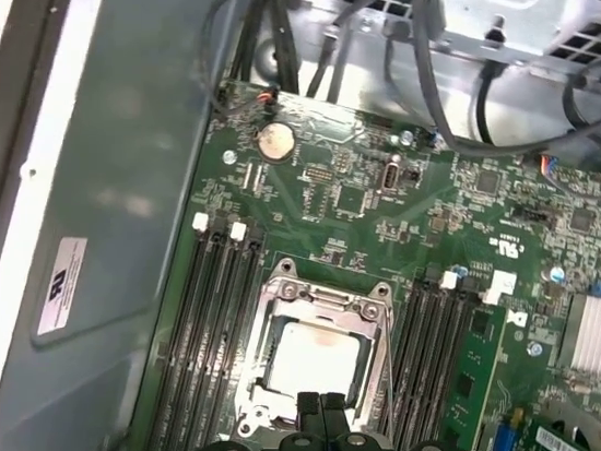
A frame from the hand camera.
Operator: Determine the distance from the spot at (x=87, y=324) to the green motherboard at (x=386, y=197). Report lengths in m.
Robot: Somewhere around 0.165 metres.
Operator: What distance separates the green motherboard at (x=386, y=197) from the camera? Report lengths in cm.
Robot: 24.7 centimetres, roughly.
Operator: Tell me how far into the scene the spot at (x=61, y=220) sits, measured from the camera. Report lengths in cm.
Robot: Around 12.3 centimetres.
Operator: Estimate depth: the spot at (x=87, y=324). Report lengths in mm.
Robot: The spot at (x=87, y=324) sits about 157 millimetres away.
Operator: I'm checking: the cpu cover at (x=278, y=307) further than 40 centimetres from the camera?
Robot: no
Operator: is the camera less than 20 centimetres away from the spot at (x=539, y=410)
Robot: no
